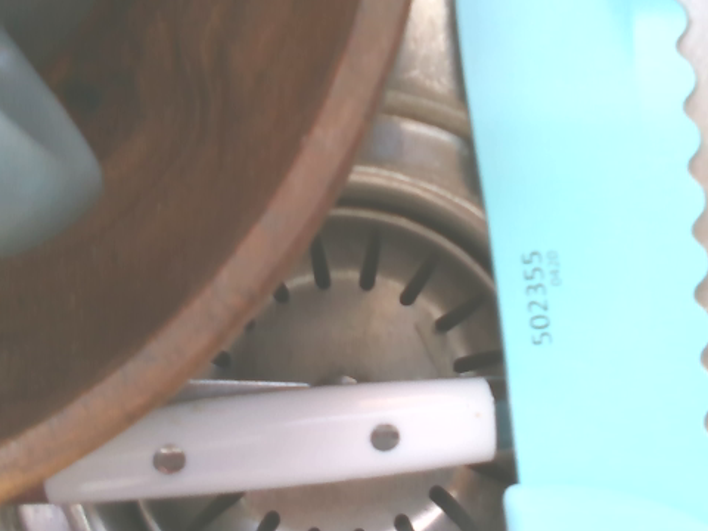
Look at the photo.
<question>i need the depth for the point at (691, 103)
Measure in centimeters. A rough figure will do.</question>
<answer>16 cm.</answer>
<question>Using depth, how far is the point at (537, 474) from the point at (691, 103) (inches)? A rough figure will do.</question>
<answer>3 in.</answer>
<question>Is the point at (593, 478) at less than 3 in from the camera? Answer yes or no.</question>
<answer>No.</answer>
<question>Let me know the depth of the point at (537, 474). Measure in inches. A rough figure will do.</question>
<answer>6 in.</answer>
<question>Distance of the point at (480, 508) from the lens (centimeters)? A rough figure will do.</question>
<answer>17 cm.</answer>
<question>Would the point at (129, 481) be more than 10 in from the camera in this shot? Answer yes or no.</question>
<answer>No.</answer>
